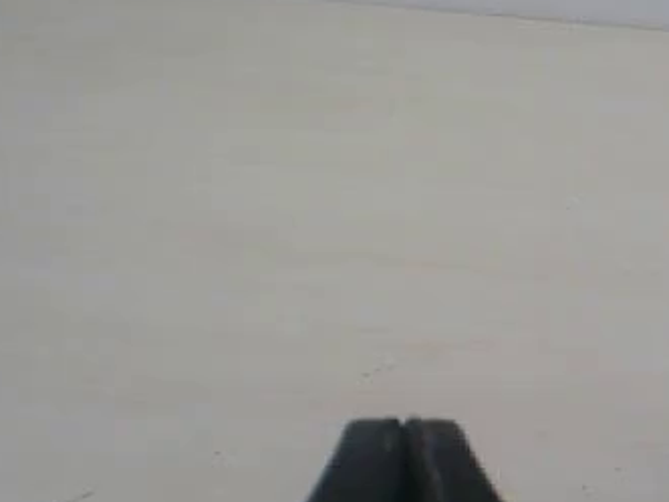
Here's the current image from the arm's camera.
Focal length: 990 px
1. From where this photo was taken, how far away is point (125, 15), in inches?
24.1 in
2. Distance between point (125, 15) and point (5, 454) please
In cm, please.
34.6 cm
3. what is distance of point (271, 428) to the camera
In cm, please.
35.0 cm
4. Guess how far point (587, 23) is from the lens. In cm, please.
64.1 cm
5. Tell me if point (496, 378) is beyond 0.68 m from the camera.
no
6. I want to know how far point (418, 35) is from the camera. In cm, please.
61.3 cm
